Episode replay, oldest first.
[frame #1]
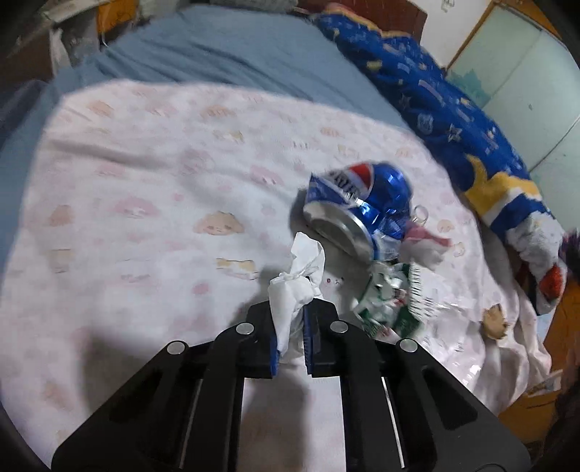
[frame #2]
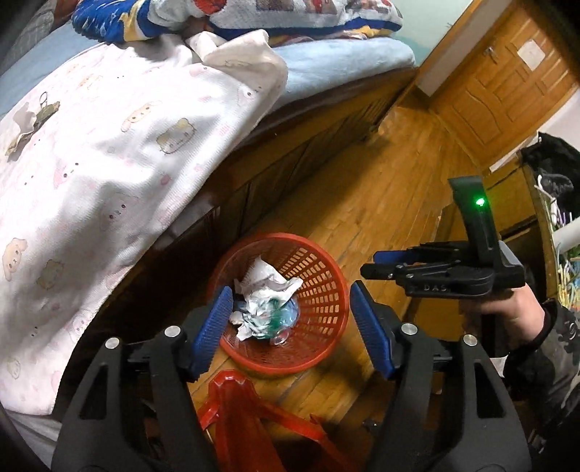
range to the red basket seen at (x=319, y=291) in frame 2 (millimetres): 519
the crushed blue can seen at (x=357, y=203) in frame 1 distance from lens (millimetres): 190
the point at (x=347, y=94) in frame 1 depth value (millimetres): 393
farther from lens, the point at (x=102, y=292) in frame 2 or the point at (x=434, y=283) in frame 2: point at (x=434, y=283) in frame 2
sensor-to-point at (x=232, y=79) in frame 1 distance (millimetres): 282
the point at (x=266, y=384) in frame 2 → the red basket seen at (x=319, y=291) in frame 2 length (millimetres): 320
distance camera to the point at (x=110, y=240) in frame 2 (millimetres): 125
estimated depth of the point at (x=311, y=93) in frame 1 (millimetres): 334
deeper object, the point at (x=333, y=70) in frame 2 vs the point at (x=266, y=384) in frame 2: point at (x=266, y=384) in frame 2
